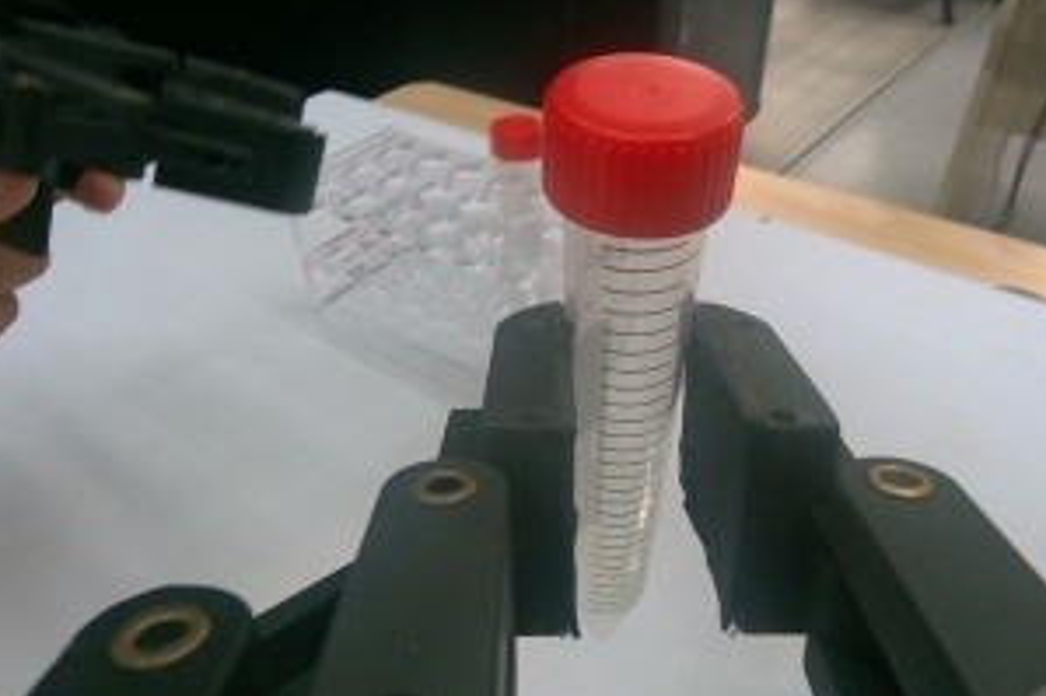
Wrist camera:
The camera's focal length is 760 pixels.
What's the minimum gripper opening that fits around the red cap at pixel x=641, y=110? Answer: around 1.8 centimetres
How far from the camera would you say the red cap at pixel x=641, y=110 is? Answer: around 6.8 centimetres
